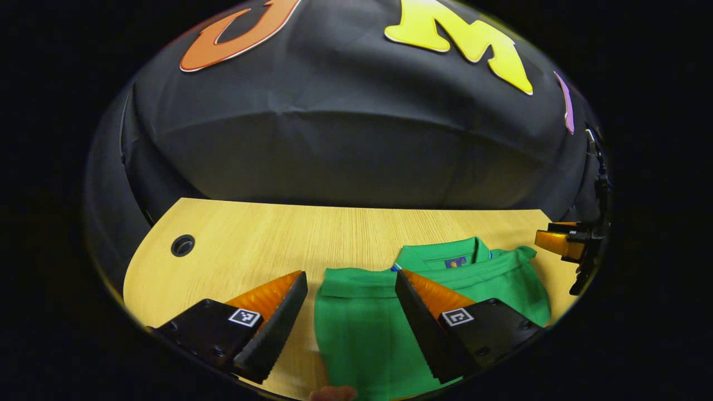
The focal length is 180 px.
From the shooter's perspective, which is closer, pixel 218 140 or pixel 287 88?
pixel 287 88

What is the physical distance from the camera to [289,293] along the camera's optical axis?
0.101m

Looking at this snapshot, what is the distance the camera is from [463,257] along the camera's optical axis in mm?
215

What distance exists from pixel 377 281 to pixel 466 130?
29.1cm

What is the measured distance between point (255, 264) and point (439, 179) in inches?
12.83

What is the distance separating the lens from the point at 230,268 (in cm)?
16.7

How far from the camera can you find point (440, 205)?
336 millimetres

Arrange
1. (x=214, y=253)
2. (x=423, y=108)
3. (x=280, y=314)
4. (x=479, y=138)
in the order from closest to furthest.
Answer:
(x=280, y=314)
(x=214, y=253)
(x=423, y=108)
(x=479, y=138)

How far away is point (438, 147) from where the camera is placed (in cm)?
25.2

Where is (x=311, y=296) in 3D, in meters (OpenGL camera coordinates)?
(-0.046, -0.112, -0.160)

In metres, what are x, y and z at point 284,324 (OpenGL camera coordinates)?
(-0.042, -0.083, -0.077)

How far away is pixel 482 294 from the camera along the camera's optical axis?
15.2 centimetres

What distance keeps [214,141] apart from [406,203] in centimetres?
37.1

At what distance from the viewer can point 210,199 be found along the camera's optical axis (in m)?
0.290

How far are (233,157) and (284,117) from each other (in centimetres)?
12.1

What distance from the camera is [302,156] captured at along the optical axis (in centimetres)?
25.4

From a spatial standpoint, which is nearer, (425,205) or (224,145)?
(224,145)

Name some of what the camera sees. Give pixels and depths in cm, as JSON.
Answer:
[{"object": "shirt", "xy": [362, 328], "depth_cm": 13.0}, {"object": "collar", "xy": [443, 257], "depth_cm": 21.5}]
